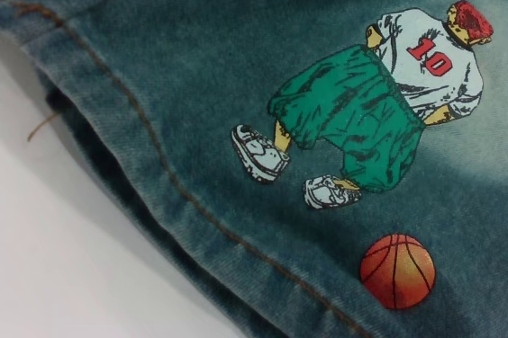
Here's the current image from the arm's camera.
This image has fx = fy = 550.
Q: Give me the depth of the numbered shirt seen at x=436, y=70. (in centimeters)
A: 25 centimeters.
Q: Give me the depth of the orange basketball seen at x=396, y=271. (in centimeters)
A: 20 centimeters.
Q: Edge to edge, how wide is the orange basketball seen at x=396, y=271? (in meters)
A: 0.03 meters.
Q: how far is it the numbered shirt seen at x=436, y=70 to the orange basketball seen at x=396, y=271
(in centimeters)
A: 10 centimeters.
